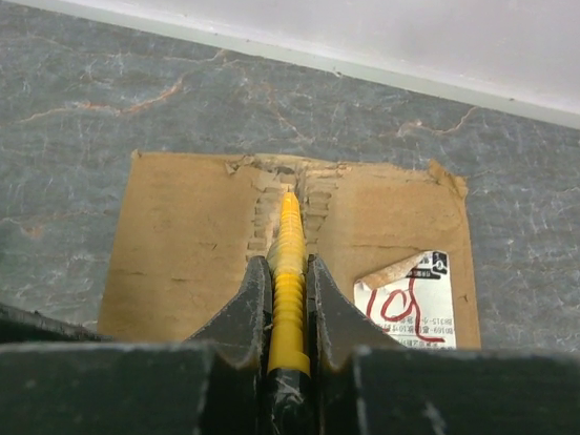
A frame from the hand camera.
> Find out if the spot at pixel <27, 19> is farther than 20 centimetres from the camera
Yes
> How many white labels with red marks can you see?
Just one
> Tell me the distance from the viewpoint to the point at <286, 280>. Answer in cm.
About 11.8 centimetres
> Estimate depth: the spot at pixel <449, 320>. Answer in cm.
About 20.4 centimetres
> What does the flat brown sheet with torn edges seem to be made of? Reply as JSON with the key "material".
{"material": "cardboard"}
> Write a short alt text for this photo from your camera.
A gripper holds a yellow, pointed object above a flat brown sheet on a grey, veined surface.
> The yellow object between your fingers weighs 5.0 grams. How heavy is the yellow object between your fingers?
The yellow object weighs 5.0 grams.
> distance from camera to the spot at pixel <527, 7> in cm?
About 39.1 centimetres
